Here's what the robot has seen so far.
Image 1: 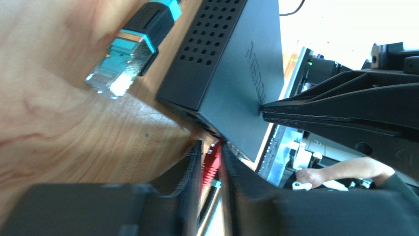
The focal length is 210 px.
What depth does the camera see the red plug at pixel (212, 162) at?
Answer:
approx. 14.4 centimetres
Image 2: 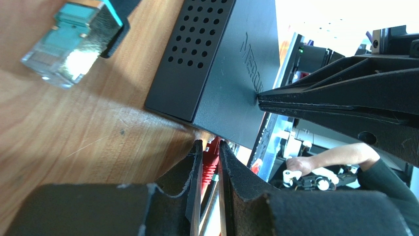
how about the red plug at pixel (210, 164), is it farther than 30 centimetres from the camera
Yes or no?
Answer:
no
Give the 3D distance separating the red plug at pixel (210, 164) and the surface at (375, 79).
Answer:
approx. 10.6 centimetres
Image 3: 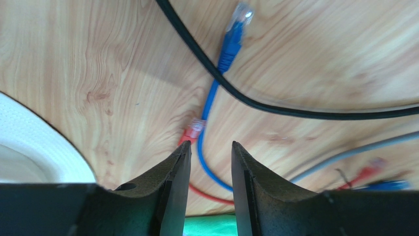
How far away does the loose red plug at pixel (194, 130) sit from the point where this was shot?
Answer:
approx. 20.7 centimetres
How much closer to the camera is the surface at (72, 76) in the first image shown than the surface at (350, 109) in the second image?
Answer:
6.2 centimetres
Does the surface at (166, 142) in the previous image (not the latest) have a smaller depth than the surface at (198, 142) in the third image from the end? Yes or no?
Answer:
yes
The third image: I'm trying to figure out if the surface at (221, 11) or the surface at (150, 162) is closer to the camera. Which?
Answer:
the surface at (221, 11)
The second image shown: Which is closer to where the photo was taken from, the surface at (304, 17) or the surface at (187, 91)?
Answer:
the surface at (187, 91)
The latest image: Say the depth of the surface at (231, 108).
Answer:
approx. 19.0 centimetres
